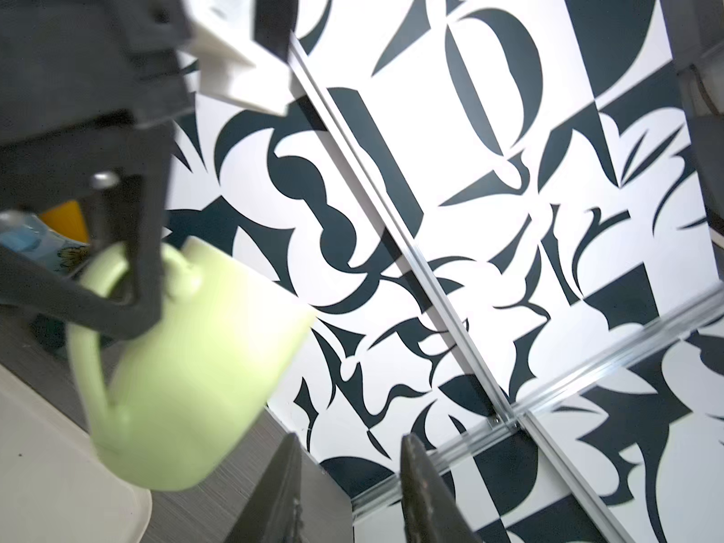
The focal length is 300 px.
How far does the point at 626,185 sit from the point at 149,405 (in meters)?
0.767

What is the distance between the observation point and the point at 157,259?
0.370 ft

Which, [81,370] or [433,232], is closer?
[81,370]

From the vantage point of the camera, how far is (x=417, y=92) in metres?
0.510

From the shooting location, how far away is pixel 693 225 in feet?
1.984

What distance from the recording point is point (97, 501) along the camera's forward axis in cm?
29.6

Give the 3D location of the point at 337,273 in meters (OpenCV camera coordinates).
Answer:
(-0.050, 0.006, 0.594)

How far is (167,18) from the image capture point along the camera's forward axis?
6.5 centimetres

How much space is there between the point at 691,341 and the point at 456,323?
49.1 centimetres

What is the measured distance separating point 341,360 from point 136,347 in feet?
1.769

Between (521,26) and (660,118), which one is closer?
(521,26)

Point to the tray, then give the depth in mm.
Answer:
(15,447), 265 mm

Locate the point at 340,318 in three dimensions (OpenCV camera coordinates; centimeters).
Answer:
(-4.4, 9.2, 62.1)

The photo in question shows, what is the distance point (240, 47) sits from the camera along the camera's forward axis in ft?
0.371

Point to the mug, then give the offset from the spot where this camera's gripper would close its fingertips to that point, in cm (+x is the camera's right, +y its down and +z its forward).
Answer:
[189, 367], offset (-7.3, -1.2, 3.8)

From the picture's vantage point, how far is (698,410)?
53.3 centimetres

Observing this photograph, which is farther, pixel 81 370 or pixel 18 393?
pixel 18 393

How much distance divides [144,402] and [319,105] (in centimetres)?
46.1

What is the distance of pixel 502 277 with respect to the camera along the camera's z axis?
61.7 centimetres
